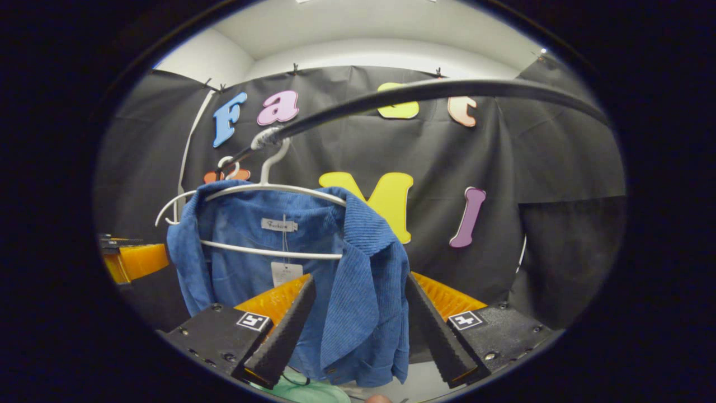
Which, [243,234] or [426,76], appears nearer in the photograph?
[243,234]

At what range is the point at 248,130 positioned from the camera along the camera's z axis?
2.170ft

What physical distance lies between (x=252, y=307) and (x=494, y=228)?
92.5 centimetres

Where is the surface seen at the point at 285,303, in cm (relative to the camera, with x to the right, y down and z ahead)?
(-5.2, 7.7, 10.1)

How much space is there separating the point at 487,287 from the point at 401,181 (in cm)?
78.5

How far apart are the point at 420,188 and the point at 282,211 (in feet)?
1.915

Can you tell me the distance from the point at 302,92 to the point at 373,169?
58.6cm

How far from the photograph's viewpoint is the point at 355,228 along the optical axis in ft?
0.654

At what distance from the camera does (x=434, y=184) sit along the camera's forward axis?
0.694 metres

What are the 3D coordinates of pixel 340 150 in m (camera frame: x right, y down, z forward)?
(-0.077, -0.259, 0.698)

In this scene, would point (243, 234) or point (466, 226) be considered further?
point (466, 226)

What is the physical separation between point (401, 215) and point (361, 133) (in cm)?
41.9

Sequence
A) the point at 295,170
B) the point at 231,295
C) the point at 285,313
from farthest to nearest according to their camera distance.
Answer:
1. the point at 295,170
2. the point at 231,295
3. the point at 285,313

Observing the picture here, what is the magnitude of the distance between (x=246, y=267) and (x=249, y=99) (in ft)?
3.178

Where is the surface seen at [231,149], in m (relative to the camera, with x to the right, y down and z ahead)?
(-0.608, -0.304, 0.652)

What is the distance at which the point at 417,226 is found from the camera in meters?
0.693

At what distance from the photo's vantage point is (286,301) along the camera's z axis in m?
0.104

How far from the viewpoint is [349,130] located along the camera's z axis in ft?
2.300

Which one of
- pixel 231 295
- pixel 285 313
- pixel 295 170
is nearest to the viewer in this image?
pixel 285 313

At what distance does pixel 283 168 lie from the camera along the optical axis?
0.678m

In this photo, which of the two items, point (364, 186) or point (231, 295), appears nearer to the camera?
point (231, 295)

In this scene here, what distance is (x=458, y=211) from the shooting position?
2.240 feet

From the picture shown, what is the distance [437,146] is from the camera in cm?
69.1
